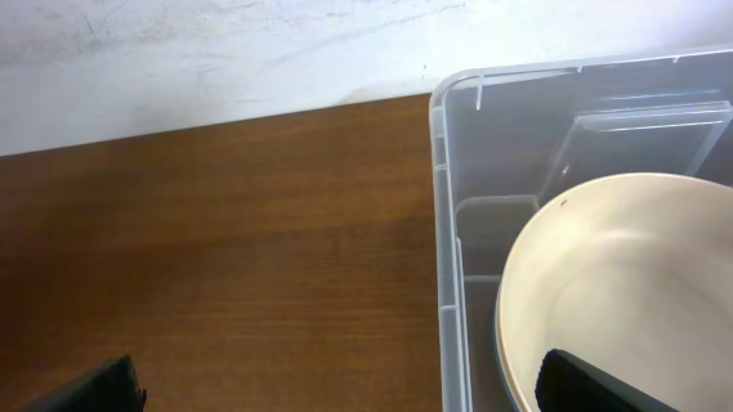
how far the container at (544, 128) from gripper fingers
(in inches) No need to be exact.
That's about 10 in.
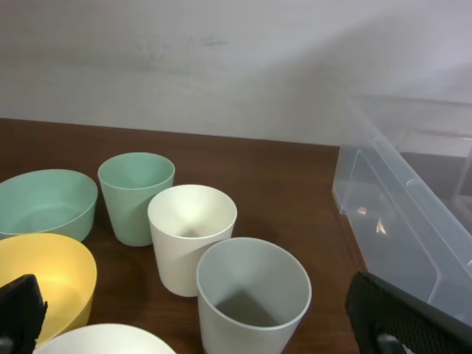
how far the container at (424, 196) from gripper fingers
(in inches) No need to be exact.
That's about 7 in.
